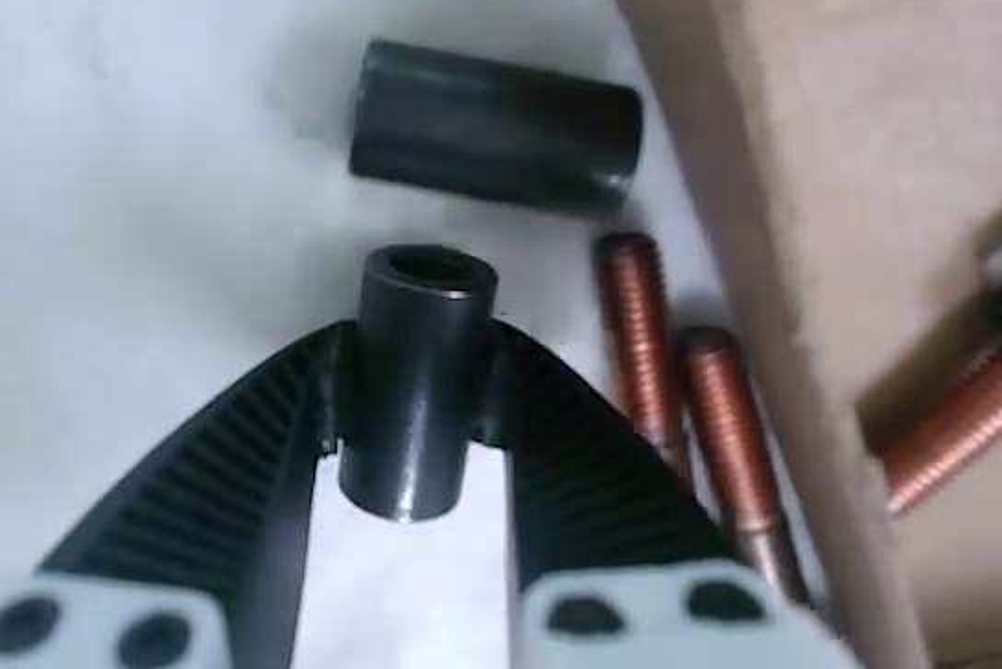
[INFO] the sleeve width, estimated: 1.9cm
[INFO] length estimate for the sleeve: 4.1cm
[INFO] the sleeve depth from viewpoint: 11.8cm
